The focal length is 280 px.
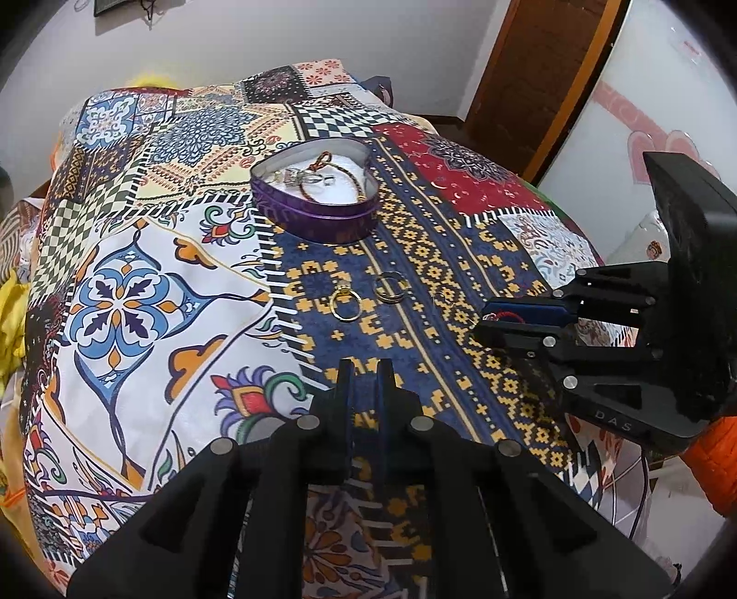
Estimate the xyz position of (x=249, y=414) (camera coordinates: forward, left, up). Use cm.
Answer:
(9.8, 4.8, -4.6)

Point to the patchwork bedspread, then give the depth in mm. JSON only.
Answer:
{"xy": [138, 277], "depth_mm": 125}

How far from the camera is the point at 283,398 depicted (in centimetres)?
10.8

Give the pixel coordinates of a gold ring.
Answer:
(347,302)

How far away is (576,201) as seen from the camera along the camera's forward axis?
844 mm

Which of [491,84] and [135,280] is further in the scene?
[491,84]

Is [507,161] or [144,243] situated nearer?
[144,243]

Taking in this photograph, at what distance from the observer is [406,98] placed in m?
1.489

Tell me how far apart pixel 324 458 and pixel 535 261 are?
210mm

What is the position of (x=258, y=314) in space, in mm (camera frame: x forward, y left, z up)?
(149, 62, -9)

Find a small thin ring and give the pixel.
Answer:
(443, 300)

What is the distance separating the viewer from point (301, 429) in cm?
7.3

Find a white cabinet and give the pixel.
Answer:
(645, 115)

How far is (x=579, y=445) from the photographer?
11.6cm

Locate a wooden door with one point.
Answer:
(544, 69)

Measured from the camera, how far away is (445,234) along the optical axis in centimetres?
20.3

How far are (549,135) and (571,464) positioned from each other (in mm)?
1189

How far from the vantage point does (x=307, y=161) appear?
0.684ft

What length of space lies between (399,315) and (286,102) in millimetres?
583

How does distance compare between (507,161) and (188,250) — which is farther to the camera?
(507,161)

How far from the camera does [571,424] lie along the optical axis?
0.404ft

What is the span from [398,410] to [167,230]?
0.633ft

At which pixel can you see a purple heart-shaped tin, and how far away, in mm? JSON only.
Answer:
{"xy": [323, 217], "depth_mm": 174}
